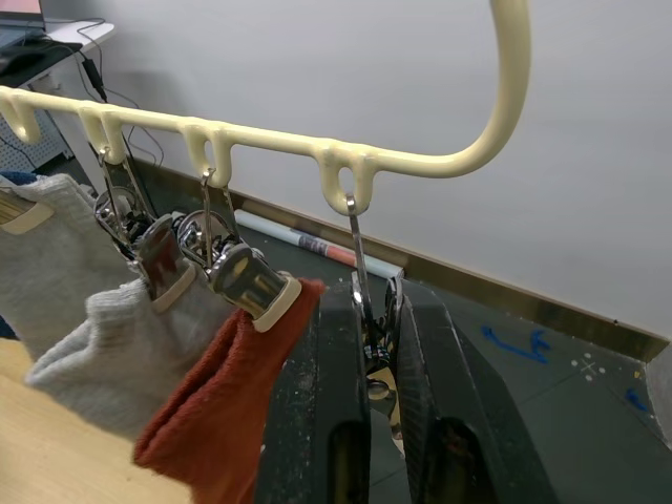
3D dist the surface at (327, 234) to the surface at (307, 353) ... 1.155 metres
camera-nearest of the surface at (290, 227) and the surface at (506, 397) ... the surface at (506, 397)
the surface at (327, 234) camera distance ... 1.225 metres
